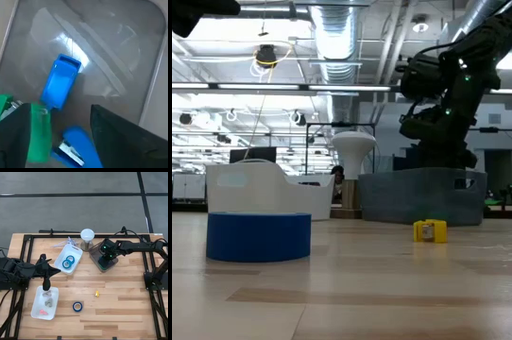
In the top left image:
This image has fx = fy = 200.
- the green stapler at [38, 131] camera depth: 12.4 centimeters
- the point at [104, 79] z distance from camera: 16.0 centimeters
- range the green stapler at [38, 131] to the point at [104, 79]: 6.7 centimeters
